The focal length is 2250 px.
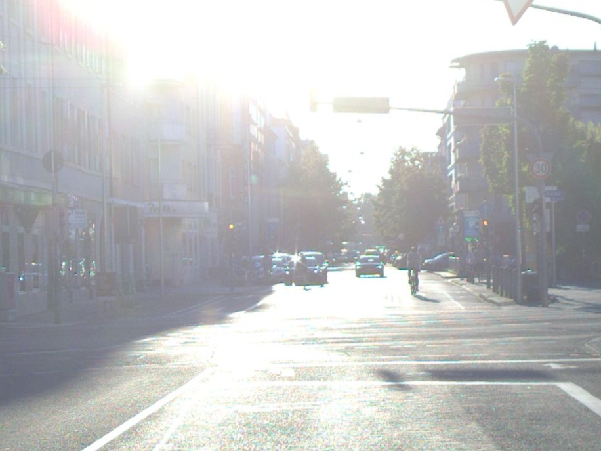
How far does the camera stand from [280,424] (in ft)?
67.6

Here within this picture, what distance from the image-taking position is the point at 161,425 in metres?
20.8

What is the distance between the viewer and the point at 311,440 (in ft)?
62.6

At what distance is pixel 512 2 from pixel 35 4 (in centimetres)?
3240

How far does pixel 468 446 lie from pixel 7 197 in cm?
4306

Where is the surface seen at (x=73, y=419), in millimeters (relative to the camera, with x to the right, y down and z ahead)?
(-2274, 1929, 22415)

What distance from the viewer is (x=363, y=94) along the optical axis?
209 feet

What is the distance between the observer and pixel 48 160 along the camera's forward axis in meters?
68.4

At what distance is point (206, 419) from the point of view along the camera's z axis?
21802 mm

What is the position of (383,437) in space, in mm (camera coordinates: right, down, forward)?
(716, 1817, 19368)

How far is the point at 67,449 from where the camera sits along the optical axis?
1857 cm

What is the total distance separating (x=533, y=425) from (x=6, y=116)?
130 feet

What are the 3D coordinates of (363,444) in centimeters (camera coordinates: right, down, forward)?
(53, 180, 1857)

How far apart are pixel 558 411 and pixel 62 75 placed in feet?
166

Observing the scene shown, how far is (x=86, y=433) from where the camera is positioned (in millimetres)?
20229

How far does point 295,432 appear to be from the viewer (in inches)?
779
